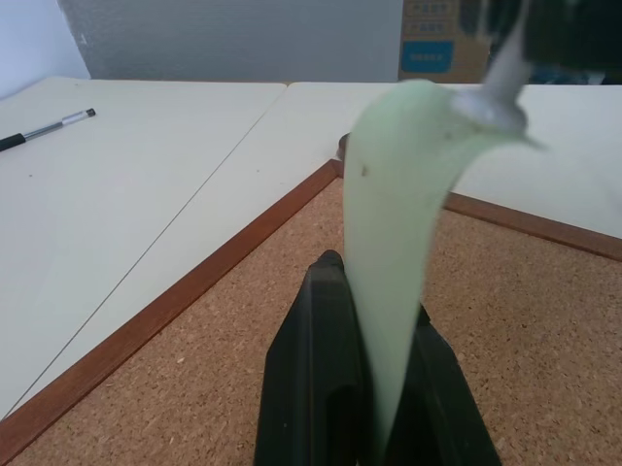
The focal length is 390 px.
Input: Along the viewing direction, how far away is the point at (106, 369)?
(A) 16.8cm
(B) 28.6cm
Output: (A) 16.8cm
Input: camera to the point at (63, 323) distance pls
(A) 5.5cm
(B) 10.6cm
(C) 2.9cm
(D) 20.2cm
Output: (D) 20.2cm
Input: Report the depth value at the point at (108, 410).
(A) 23.6cm
(B) 15.5cm
(C) 10.2cm
Output: (B) 15.5cm
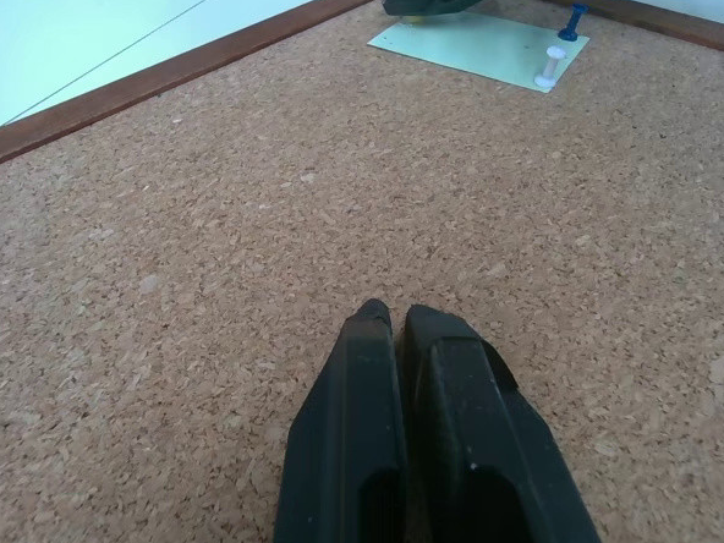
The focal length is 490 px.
Input: Along the viewing direction, how far away is the pale spool-shaped pin @ (550, 67)?
(A) 30.5cm
(B) 16.6cm
(C) 9.1cm
(D) 55.9cm
Output: (B) 16.6cm
Input: camera to the blue pushpin @ (571, 21) distance pls
(A) 18.9cm
(B) 8.0cm
(C) 12.3cm
(D) 5.2cm
Output: (A) 18.9cm
Input: Report the depth value at the point at (263, 84).
(A) 4.0cm
(B) 8.4cm
(C) 17.6cm
(D) 36.8cm
Output: (C) 17.6cm
